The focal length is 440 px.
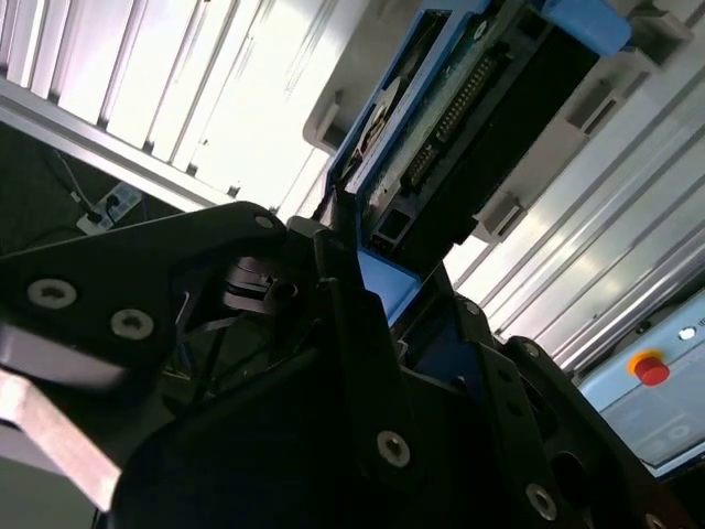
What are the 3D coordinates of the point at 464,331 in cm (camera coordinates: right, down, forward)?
(3.0, 1.9, 11.6)

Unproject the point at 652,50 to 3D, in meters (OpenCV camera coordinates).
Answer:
(0.216, -0.151, 0.309)

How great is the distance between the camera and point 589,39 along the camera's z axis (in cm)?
9.9

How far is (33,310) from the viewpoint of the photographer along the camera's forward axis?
0.210 feet

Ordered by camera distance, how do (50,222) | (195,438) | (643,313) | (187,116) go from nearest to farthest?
(195,438) → (187,116) → (643,313) → (50,222)

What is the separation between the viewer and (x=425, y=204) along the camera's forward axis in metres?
0.126

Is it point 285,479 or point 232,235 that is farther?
point 232,235

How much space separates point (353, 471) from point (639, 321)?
1.693 feet

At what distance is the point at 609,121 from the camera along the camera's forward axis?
36.5cm

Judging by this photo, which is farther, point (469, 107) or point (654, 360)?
point (654, 360)

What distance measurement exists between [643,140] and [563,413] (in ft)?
1.200

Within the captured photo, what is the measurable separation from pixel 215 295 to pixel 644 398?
551 mm

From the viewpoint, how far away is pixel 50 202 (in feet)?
4.198

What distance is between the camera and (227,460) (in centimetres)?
6.2

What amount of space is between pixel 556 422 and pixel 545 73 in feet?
0.279

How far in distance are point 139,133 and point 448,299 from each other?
339 millimetres

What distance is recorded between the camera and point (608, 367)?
0.463 meters

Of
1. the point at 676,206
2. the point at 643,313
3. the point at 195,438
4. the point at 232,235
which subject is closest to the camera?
the point at 195,438

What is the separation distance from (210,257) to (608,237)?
0.435 meters

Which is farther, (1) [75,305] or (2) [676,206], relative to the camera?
(2) [676,206]

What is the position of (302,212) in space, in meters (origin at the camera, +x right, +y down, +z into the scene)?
(-0.045, -0.046, 0.409)

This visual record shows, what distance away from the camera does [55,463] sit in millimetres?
72

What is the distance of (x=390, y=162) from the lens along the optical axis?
0.144m
